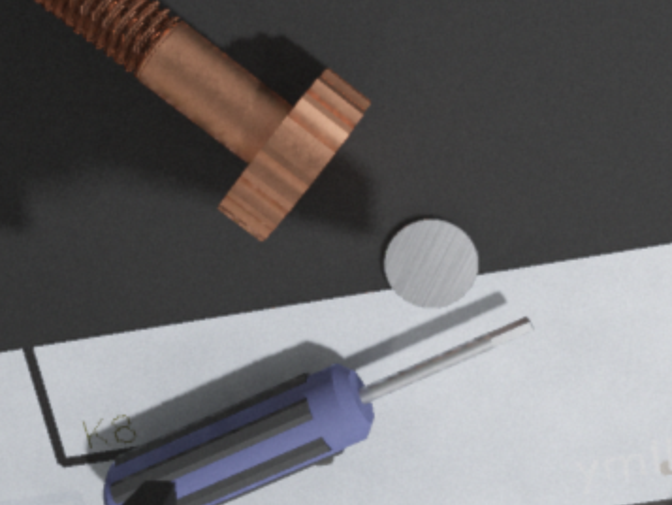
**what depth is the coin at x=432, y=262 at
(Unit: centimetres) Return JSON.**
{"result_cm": 21.2}

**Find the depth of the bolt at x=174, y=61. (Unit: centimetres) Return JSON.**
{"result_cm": 17.9}

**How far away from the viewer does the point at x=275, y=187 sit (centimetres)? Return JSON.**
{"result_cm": 17.4}

